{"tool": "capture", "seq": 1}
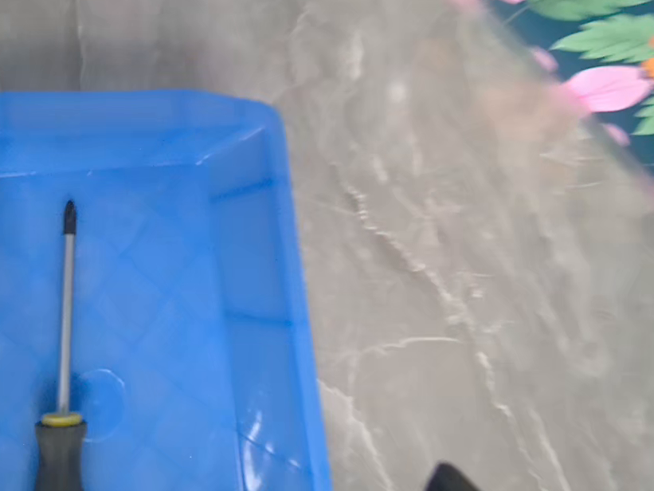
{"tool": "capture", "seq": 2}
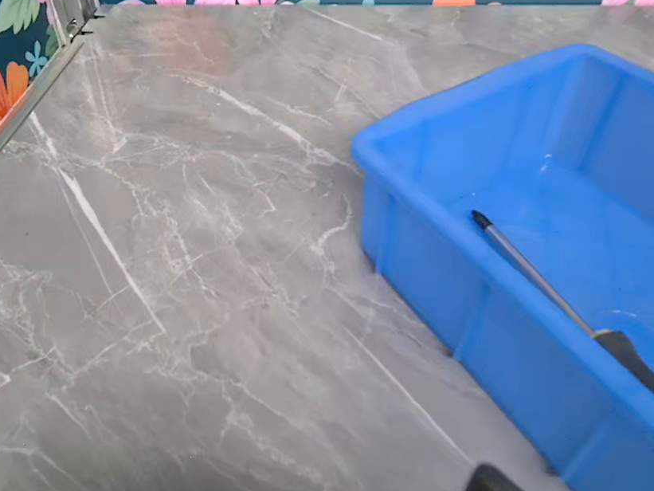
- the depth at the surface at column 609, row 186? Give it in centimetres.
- Approx. 29.6 centimeters
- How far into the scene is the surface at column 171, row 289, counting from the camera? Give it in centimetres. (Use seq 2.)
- Approx. 25.4 centimeters
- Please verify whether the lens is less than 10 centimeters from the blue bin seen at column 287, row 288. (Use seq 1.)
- No
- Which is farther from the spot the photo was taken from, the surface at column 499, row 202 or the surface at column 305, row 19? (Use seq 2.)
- The surface at column 305, row 19
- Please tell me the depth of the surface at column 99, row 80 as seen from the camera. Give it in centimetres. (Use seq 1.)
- Approx. 21.2 centimeters
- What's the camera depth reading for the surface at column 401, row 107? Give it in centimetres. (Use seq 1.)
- Approx. 31.6 centimeters
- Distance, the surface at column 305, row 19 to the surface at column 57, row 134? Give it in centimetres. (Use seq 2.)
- Approx. 22.0 centimeters
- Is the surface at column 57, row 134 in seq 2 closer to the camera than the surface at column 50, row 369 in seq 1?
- No
